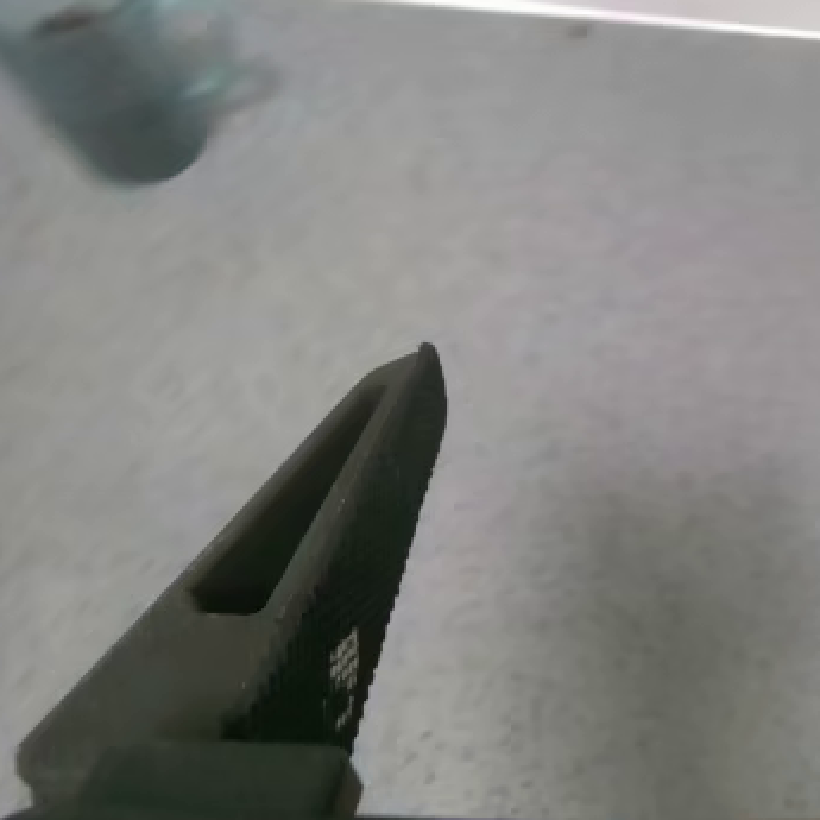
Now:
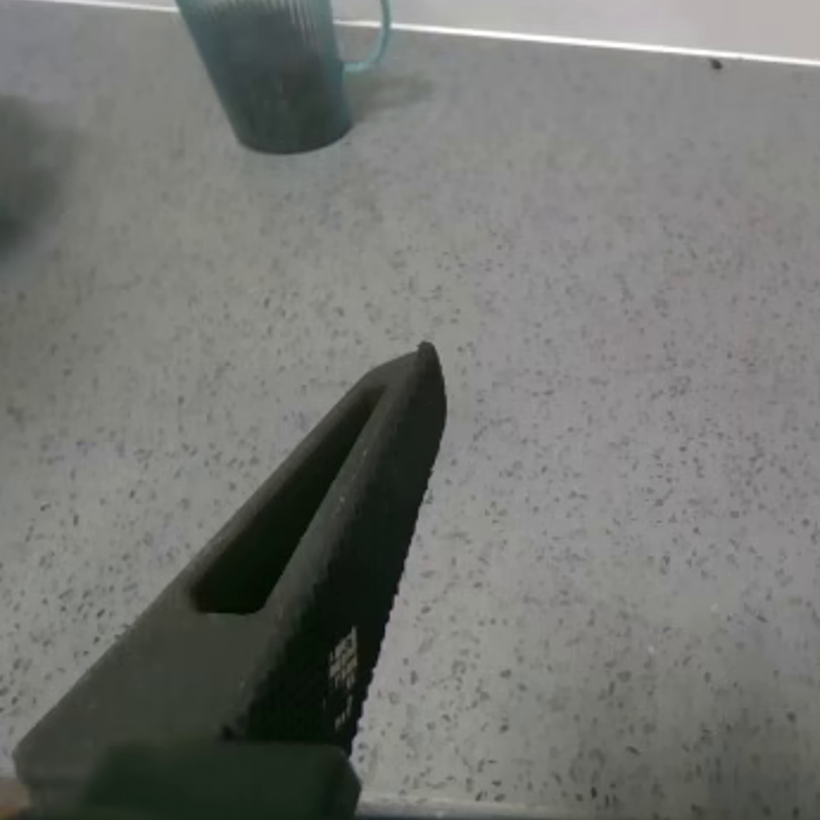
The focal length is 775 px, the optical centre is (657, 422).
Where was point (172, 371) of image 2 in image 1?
[86, 473]
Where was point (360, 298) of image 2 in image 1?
[250, 372]
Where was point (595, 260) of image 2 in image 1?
[469, 308]
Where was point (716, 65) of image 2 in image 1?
[580, 32]
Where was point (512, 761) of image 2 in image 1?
[437, 804]
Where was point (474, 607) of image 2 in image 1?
[394, 682]
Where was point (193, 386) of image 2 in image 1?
[111, 487]
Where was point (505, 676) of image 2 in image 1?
[425, 738]
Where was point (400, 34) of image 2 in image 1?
out of view
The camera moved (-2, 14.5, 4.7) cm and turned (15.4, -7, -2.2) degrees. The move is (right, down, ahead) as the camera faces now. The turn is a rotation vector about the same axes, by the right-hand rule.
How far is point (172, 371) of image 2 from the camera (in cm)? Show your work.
Match in image 1: (86, 473)
Lens distortion: small
Without the rotation = (86, 473) rotated by (-15.4, 7, 2.2) degrees = (192, 658)
Disparity in y = 658 − 371 = 287 px
Pixels from centre = 658 − 422 = 236 px
Depth = (focal length × move down − pixels from centre × move ahead) / disparity = (775 × 14.5 − 236 × 4.7) / 287 = (11237.5 − 1109.2) / 287 = 10128.3 / 287 = 35.3 cm
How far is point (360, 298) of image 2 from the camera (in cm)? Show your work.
Match in image 1: (250, 372)
Lens distortion: small
Without the rotation = (250, 372) rotated by (-15.4, 7, 2.2) degrees = (357, 566)
Disparity in y = 566 − 298 = 268 px
Pixels from centre = 566 − 422 = 144 px
Depth = (focal length × move down − pixels from centre × move ahead) / disparity = (775 × 14.5 − 144 × 4.7) / 268 = (11237.5 − 676.8) / 268 = 10560.7 / 268 = 39.4 cm
